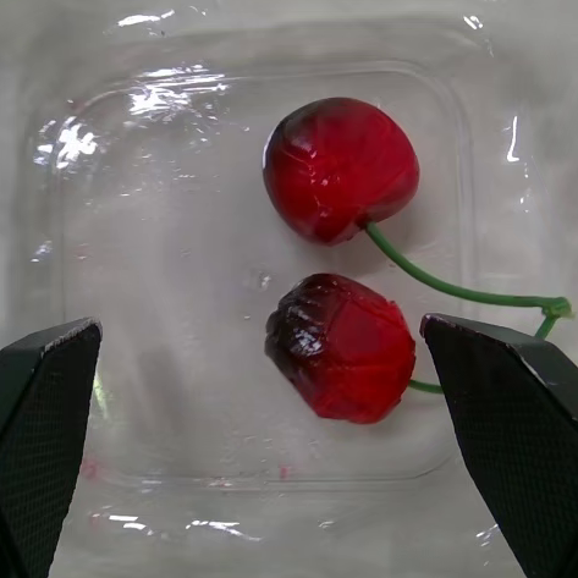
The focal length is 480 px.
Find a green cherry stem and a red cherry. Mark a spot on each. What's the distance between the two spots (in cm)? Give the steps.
Green cherry stem: pixel (555, 309), depth ≈ 10.6 cm
Red cherry: pixel (340, 164), depth ≈ 10.0 cm
Gap across the image ≈ 5.9 cm
Depth gap = 10.6 - 10.0 = 0.6 cm
Total distance = sqrt(gap across the image^2 + depth gap^2) = sqrt(5.9^2 + 0.6^2) = 5.9 cm
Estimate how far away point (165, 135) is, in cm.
12.0
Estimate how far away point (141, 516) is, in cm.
11.7
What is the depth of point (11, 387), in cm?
6.7
